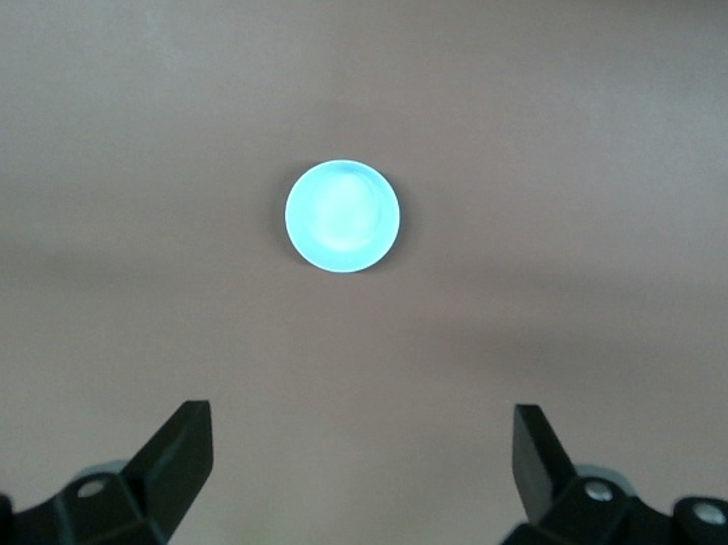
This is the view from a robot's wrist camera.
In the wrist-mounted camera's frame, is an up or a down shift needed to point at the blue bowl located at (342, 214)?
A: up
B: down
A: up
How far must I push the gripper forward so the fingertips line up with the blue bowl?
A: 0.413 metres
B: 0.196 metres
C: 0.093 metres
D: 0.874 metres
A: 0.413 metres
Give me the side offset to the blue bowl, measured from the fingertips.
A: right by 0.050 metres
B: left by 0.050 metres
B: left by 0.050 metres
